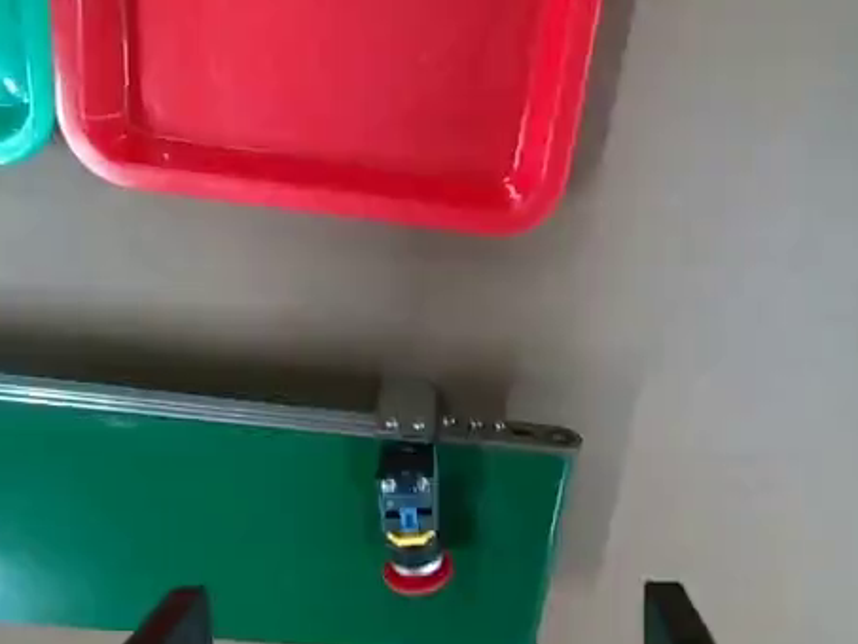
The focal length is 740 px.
[request] What direction, left or right, puts the gripper in line with the red tray at (360,44)?
[reply] left
[request] What forward distance along the approach axis separates the fingertips from the red tray at (360,44) in centimeters?
[reply] around 25.2 centimetres
[request] Give the vertical distance between the gripper's pointing direction and the red tray at (360,44) in the hand-mounted camera view. Give it in centimeters.
[reply] up 17.8 centimetres
